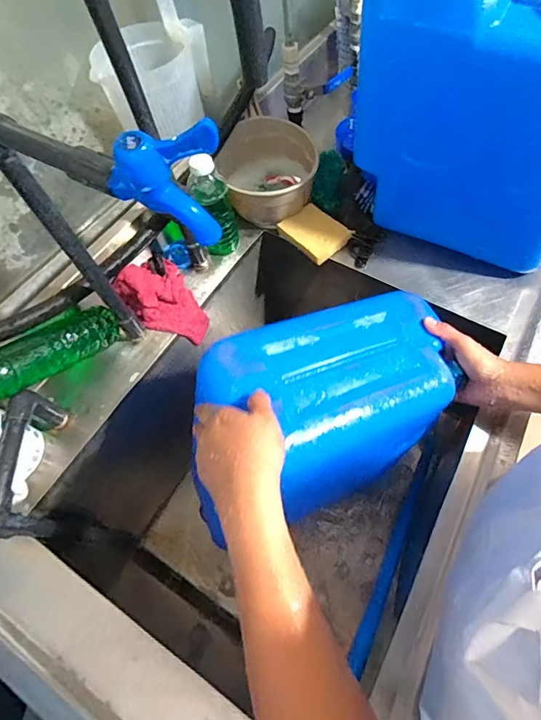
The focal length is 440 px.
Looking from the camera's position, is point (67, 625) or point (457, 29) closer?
point (457, 29)

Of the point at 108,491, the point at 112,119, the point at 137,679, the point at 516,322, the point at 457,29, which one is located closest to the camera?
the point at 457,29

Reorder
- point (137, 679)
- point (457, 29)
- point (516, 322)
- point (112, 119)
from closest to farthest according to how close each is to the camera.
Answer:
point (457, 29) → point (137, 679) → point (516, 322) → point (112, 119)

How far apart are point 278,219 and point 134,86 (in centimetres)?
32.0

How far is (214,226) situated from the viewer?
313 millimetres

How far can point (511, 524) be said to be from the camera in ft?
1.10

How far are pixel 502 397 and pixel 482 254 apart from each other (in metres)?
0.24

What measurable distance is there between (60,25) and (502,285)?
28.44 inches

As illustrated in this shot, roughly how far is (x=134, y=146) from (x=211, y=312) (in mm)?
544

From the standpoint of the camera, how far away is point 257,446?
0.37m

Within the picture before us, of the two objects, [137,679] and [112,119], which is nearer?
[137,679]

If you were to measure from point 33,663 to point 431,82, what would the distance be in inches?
29.45

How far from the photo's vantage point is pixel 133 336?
26.65 inches

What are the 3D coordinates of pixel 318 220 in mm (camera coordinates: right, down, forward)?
(81, -236, 699)

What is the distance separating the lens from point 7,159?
38.6 cm

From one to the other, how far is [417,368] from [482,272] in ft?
0.84

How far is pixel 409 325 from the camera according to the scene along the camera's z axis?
1.785 ft

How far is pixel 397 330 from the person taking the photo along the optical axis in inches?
21.26

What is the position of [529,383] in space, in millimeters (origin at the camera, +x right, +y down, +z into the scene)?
(300, 26, 484)

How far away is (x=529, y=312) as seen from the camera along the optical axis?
60.9 centimetres

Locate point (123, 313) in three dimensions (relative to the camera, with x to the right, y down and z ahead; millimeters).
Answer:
(-195, -69, 620)

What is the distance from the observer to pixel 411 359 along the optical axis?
0.52 metres

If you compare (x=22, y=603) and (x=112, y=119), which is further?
(x=112, y=119)
